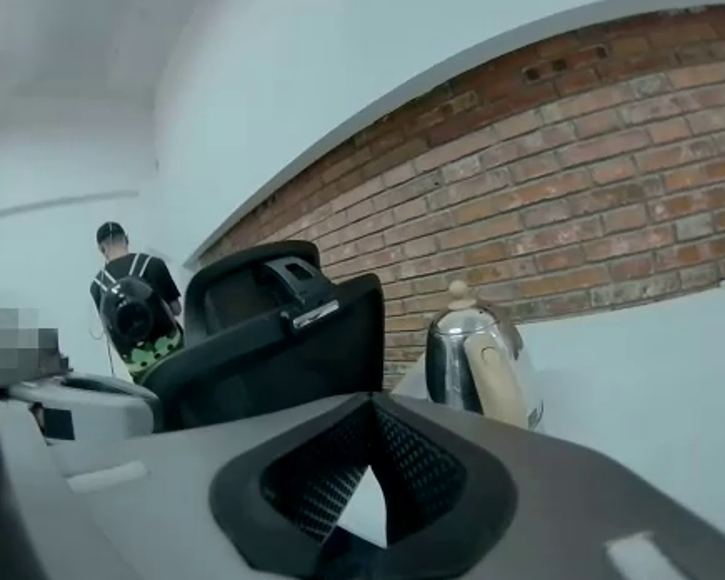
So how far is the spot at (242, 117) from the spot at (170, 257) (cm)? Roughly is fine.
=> 151 cm.
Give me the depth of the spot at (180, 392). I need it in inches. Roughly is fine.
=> 11 in.
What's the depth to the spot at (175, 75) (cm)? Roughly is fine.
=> 129 cm.
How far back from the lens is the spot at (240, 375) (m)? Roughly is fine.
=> 0.34 m.
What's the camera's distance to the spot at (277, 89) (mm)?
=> 738 mm.
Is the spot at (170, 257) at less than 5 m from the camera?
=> Yes.
